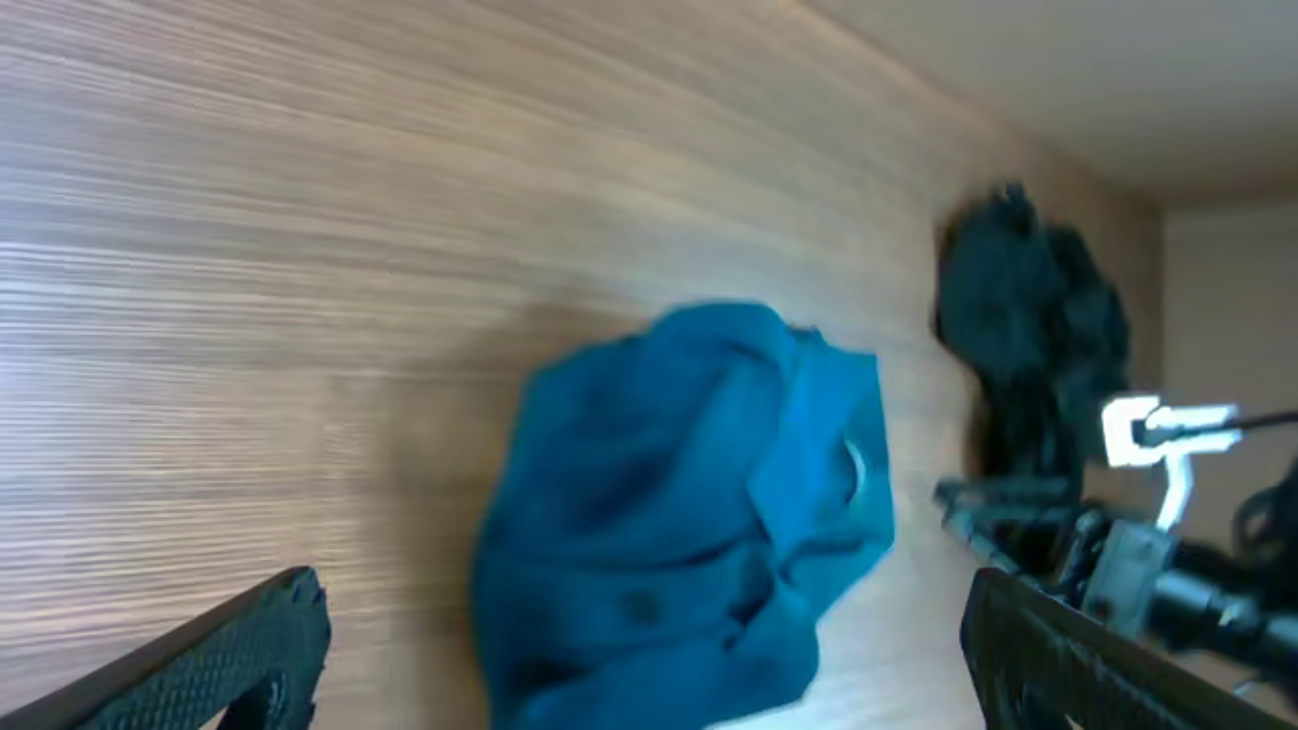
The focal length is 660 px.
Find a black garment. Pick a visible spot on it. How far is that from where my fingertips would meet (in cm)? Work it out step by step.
Where the fingertips would meet: pixel (643, 599), depth ≈ 9.5 cm
Black garment: pixel (1029, 307), depth ≈ 56.5 cm
Ahead = object depth - fingertip depth = 56.5 - 9.5 = 47.0 cm
Right of the fingertips ≈ 32.9 cm
Down from the fingertips ≈ -8.5 cm
Straight-line distance = √(ahead² + right² + down²) = √(47.0² + 32.9² + (-8.5)²) = 58.0 cm
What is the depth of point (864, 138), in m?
0.491
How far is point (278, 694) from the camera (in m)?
0.083
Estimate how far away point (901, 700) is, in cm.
50.2
